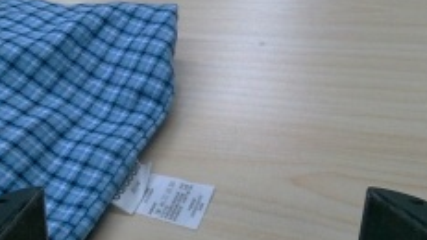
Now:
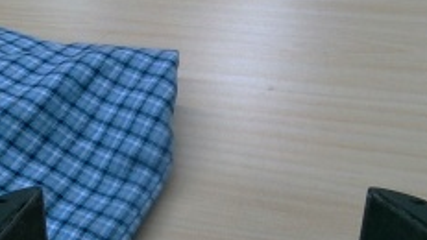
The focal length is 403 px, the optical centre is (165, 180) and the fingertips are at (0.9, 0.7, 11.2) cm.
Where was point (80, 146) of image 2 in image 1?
[91, 84]
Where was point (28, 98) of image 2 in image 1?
[45, 40]
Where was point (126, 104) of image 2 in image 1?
[132, 47]
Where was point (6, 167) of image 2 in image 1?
[27, 97]
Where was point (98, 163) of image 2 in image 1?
[108, 97]
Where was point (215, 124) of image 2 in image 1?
[211, 72]
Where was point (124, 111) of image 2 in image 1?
[130, 53]
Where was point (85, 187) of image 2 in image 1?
[97, 117]
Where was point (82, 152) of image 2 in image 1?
[93, 88]
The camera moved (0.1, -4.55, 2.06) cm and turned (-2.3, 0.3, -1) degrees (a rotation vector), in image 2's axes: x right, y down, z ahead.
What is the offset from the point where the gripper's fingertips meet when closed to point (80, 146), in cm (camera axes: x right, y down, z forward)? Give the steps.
Same point in image 1: (91, 84)
Lens distortion: small
Corrected for the turn = (91, 84) rotated by (2.3, -0.3, 1) degrees = (90, 65)
Parallax in y = 65 − 146 = -81 px
Pixels from centre = 65 − 180 = -115 px
Depth = (focal length × move down − pixels from centre × move ahead) / parallax = (403 × (-4.55) − (-115) × 2.06) / (-81) = (-1833.65 − (-236.9)) / (-81) = -1596.75 / (-81) = 19.7 cm
Right of the camera = (x − centre x) × depth / focal length = (80 − 165) × 19.7 / 403 = -4.2 cm
Down from the camera = (y − centre y) × depth / focal length = (146 − 180) × 19.7 / 403 = -1.7 cm
From the fingertips = (right, down, depth) − fingertips = (-4.2, -1.7, 19.7) − (0.9, 0.7, 11.2) = (-5.1, -2.4, 8.5) cm
Between the fingers? no
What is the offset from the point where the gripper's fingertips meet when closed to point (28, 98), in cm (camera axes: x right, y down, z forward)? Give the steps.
Same point in image 1: (45, 40)
Lens distortion: small
Corrected for the turn = (45, 40) rotated by (2.3, -0.3, 1) degrees = (44, 19)
Parallax in y = 19 − 98 = -79 px
Pixels from centre = 19 − 180 = -161 px
Depth = (focal length × move down − pixels from centre × move ahead) / parallax = (403 × (-4.55) − (-161) × 2.06) / (-79) = (-1833.65 − (-331.66)) / (-79) = -1501.99 / (-79) = 19.0 cm
Right of the camera = (x − centre x) × depth / focal length = (28 − 165) × 19.0 / 403 = -6.5 cm
Down from the camera = (y − centre y) × depth / focal length = (98 − 180) × 19.0 / 403 = -3.9 cm
From the fingertips = (right, down, depth) − fingertips = (-6.5, -3.9, 19.0) − (0.9, 0.7, 11.2) = (-7.4, -4.6, 7.8) cm
Between the fingers? no
